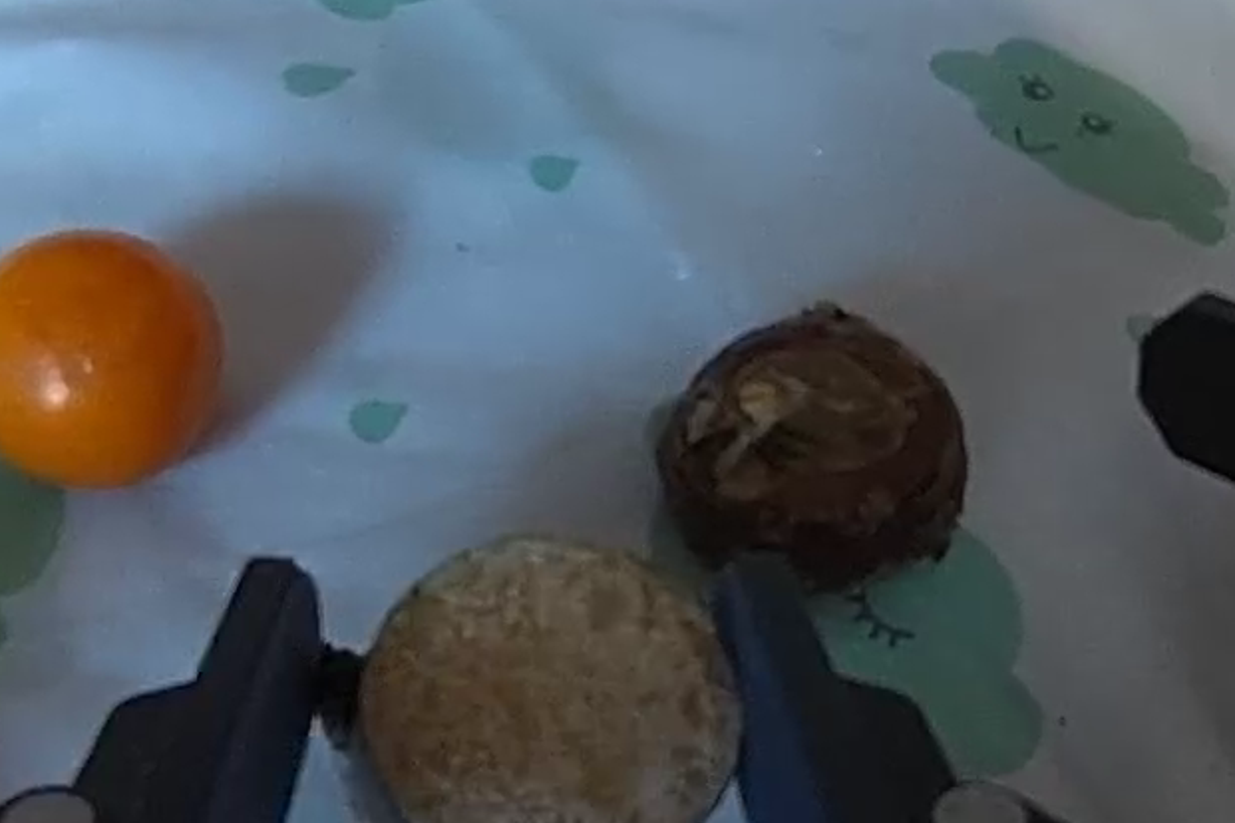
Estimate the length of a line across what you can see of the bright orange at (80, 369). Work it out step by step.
Real size ≈ 3.4 cm
Edge pixels: (80, 231), (80, 490)
Apparent size = 490 - 231 = 259 px
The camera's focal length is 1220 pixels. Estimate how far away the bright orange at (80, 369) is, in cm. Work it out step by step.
Distance from the camera = focal length · real size / apparent size = 1220 · 3.4 / 259 = 16.0 cm
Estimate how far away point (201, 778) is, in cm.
8.3
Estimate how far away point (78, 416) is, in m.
0.149
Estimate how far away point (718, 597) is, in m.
0.114
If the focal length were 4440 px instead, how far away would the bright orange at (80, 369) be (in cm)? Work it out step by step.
Distance from the camera = focal length · real size / apparent size = 4440 · 3.4 / 259 = 58.3 cm
